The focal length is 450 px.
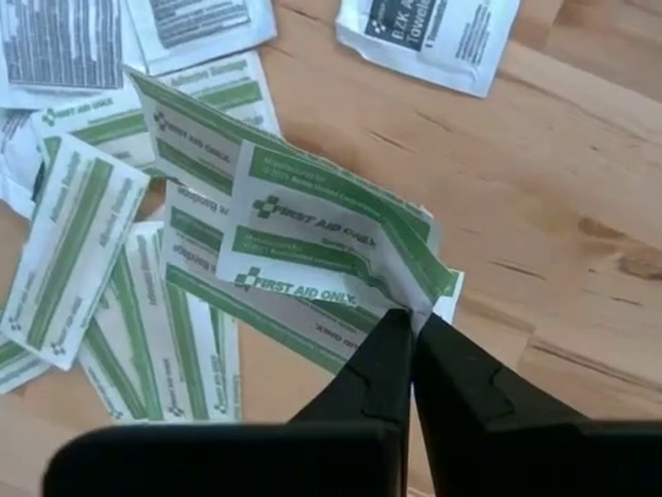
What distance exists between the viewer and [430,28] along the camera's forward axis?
14.9 cm

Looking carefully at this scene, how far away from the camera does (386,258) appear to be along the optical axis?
0.114 m

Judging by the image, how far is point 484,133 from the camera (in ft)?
0.500

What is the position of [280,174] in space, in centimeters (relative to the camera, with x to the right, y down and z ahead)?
(-1.2, -1.8, 11.3)

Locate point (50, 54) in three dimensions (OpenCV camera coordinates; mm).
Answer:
(-102, -71, 172)

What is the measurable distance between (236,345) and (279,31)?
122 mm

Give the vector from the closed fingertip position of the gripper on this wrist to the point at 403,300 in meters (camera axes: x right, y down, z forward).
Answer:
(-0.002, -0.005, 0.007)

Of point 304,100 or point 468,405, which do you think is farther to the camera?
point 304,100

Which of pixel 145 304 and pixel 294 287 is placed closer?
pixel 294 287

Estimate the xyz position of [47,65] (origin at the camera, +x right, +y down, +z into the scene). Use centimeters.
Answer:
(-10.4, -6.7, 17.3)

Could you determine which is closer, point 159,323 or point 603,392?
point 603,392

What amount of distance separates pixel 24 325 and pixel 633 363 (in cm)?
24.8

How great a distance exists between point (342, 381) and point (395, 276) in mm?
49

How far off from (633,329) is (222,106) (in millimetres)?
172

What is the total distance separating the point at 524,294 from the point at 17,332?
212 mm

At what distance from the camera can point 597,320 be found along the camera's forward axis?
15.8 cm

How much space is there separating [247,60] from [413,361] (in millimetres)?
126

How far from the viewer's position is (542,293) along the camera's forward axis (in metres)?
0.160

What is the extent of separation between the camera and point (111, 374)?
0.664 feet

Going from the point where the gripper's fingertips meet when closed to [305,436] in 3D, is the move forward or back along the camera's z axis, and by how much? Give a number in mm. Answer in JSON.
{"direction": "back", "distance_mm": 72}

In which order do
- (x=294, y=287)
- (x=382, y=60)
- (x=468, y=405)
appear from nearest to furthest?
(x=468, y=405)
(x=294, y=287)
(x=382, y=60)

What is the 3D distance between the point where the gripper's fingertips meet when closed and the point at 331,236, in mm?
31

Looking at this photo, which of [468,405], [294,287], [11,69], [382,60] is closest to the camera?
[468,405]

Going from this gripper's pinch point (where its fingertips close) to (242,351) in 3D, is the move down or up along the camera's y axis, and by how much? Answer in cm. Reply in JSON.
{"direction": "down", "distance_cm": 2.4}

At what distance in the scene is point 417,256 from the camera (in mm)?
111

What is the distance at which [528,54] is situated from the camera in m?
0.144

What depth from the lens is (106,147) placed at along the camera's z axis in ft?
0.580
